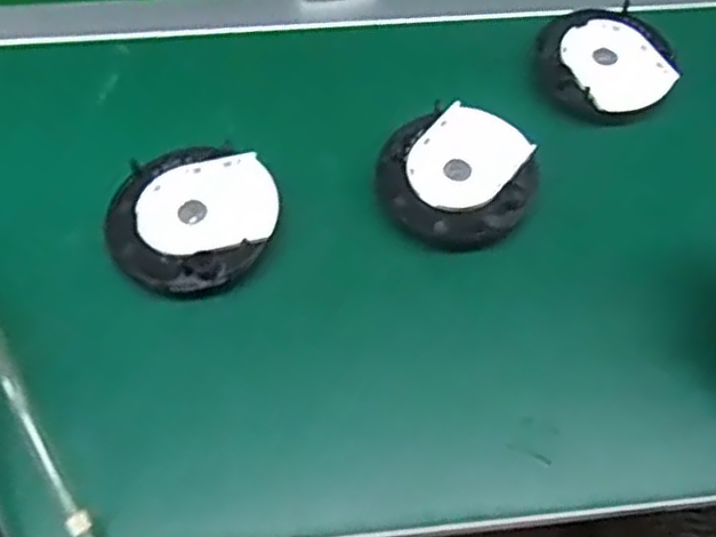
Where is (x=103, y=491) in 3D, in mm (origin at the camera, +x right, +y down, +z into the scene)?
(-123, 108, 419)

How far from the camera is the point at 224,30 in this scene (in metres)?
0.58

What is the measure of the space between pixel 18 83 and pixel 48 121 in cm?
4.2

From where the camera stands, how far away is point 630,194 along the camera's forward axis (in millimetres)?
483

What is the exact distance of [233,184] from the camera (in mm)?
482

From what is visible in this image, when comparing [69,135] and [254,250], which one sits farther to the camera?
[69,135]

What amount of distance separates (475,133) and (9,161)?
28.8cm

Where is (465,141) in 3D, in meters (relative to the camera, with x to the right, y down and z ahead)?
(0.067, -0.079, 0.485)

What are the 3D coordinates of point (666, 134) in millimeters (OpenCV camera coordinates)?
(203, -89, 502)

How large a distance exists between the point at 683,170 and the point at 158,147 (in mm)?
333

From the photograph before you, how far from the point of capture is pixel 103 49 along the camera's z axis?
1.840 feet

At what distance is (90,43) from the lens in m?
0.56

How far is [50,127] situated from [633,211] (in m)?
0.37

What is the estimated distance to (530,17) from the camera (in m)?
0.56

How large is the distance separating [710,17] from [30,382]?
50.9 centimetres

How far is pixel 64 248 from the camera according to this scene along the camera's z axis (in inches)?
19.21

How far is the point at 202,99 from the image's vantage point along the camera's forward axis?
52.7 centimetres

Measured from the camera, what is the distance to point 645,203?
48.0cm

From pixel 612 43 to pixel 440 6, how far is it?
13.0 cm
